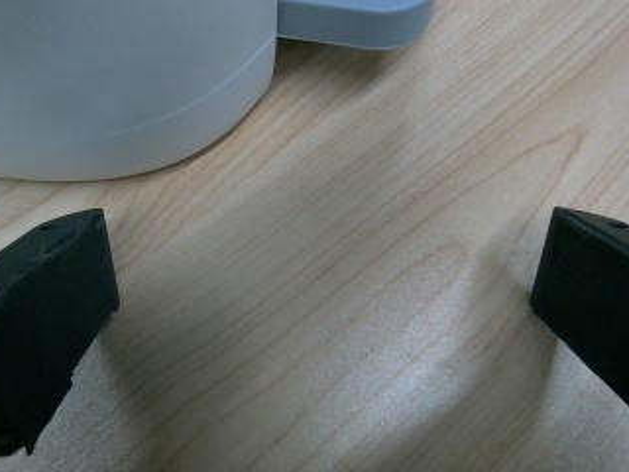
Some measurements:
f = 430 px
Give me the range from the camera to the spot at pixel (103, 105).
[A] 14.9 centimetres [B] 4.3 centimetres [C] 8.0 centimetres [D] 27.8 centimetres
C
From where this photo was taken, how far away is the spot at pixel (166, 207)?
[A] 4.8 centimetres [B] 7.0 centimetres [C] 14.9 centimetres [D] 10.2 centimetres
D
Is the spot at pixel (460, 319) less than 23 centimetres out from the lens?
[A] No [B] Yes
B
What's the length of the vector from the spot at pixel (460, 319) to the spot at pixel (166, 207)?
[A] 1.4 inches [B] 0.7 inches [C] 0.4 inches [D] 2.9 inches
D
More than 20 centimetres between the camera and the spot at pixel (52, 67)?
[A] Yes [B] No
B
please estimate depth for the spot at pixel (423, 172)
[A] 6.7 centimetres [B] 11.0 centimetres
B
